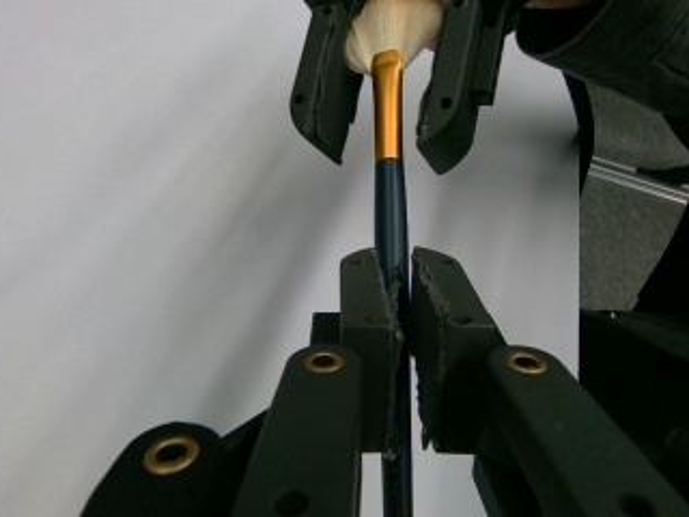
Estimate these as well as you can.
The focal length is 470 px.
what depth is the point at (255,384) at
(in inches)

8.3 inches

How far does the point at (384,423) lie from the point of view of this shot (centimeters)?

8.0 centimeters

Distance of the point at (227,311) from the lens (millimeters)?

230 millimeters

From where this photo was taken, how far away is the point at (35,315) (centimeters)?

22.0 centimeters

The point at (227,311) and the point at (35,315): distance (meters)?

0.087 meters

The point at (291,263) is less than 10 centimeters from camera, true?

Nope

